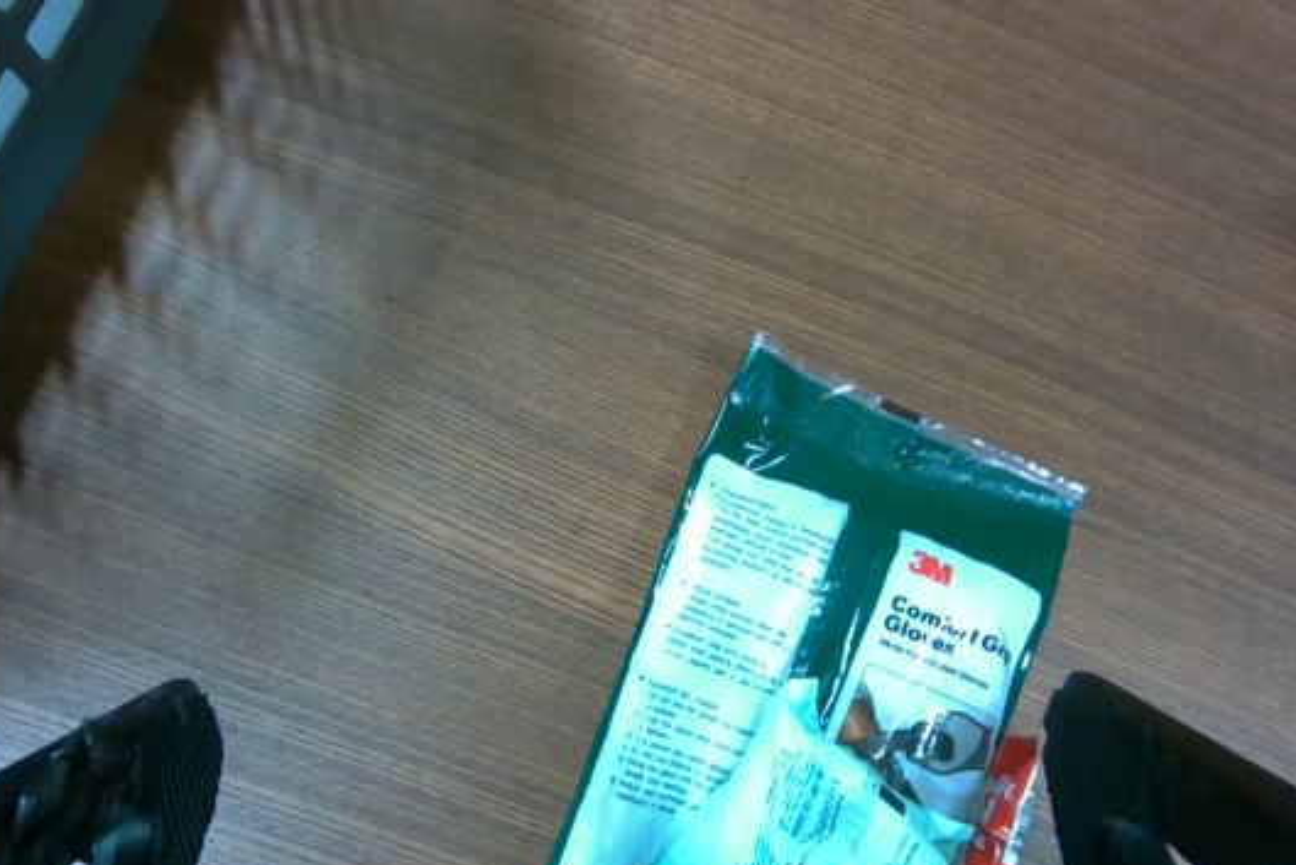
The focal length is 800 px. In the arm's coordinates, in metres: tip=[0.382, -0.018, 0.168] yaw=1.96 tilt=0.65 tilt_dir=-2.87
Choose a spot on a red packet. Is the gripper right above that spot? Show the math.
Red packet: pixel (993, 849)
Spot straight below the gripper: (584, 641)
Error right in the picture ≈ 0.125 m
Error up in the picture ≈ -0.059 m
Picture right, in the arm's axes = (cos(yaw), sin(yaw)) = (cos(1.96), sin(1.96)) = (-0.379, 0.925)
Picture up, in the arm's axes = (-sin(yaw), cos(yaw)) = (-0.925, -0.379)
Move = error right · picture right + error up · picture up = 0.125 · (-0.379, 0.925) + (-0.059) · (-0.925, -0.379) = (0.007, 0.138) m
Target = tip + move = (0.382, -0.018) + (0.007, 0.138) = (0.389, 0.120) m
Length of the move = √(0.007² + 0.138²) = 0.138 m
Lined up (within 0.02 m)? 0.138 ≥ 0.02, so no
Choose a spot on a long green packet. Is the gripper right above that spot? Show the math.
Long green packet: pixel (868, 537)
Spot straight below the gripper: (584, 641)
Error right in the picture ≈ 0.096 m
Error up in the picture ≈ 0.036 m
Picture right, in the arm's axes = (cos(yaw), sin(yaw)) = (cos(1.96), sin(1.96)) = (-0.379, 0.925)
Picture up, in the arm's axes = (-sin(yaw), cos(yaw)) = (-0.925, -0.379)
Move = error right · picture right + error up · picture up = 0.096 · (-0.379, 0.925) + 0.036 · (-0.925, -0.379) = (-0.070, 0.075) m
Target = tip + move = (0.382, -0.018) + (-0.070, 0.075) = (0.312, 0.057) m
Length of the move = √((-0.070)² + 0.075²) = 0.103 m
Lined up (within 0.02 m)? 0.103 ≥ 0.02, so no
